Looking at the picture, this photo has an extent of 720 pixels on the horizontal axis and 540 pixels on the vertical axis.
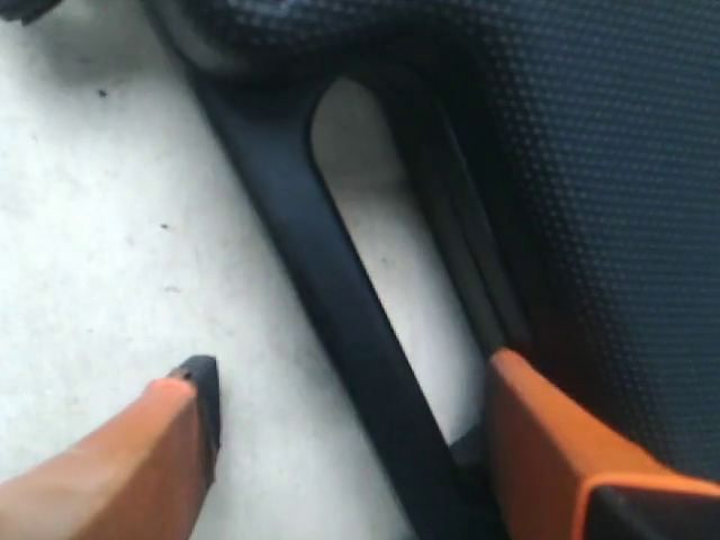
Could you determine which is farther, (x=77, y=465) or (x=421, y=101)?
(x=421, y=101)

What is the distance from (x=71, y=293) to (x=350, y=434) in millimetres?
69

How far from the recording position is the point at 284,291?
0.123 meters

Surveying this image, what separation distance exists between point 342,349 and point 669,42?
2.94 inches

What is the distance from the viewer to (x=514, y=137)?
0.090 meters

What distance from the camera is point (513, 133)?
0.089m

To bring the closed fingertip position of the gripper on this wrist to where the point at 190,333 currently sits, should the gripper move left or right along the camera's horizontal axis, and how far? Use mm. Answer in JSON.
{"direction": "left", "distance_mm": 35}

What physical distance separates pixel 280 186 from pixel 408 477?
0.198 feet

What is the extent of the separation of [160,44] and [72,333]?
2.35 inches

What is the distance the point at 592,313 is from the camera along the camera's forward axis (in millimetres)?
97

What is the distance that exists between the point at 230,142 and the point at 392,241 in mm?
53

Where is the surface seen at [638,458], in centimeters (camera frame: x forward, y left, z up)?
(7.9, -3.9, -3.0)

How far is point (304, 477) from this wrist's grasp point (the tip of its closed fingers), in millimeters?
28

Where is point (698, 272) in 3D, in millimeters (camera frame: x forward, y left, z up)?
(99, -60, -4)

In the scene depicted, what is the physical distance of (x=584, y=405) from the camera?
107 mm

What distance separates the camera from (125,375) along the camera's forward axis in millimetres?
116

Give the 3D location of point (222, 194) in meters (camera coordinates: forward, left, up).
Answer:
(0.116, 0.028, 0.011)

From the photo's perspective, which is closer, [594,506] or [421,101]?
[594,506]

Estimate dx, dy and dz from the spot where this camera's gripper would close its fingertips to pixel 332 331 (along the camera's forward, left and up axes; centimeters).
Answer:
(-2.3, 0.4, 1.7)

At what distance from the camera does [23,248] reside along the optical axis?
0.353ft

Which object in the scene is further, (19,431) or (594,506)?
(19,431)

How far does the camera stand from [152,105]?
10.9 centimetres

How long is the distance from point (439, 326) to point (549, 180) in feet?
0.183

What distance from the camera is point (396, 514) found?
140 millimetres

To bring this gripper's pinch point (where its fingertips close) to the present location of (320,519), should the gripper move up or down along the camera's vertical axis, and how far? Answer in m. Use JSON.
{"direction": "down", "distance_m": 0.033}
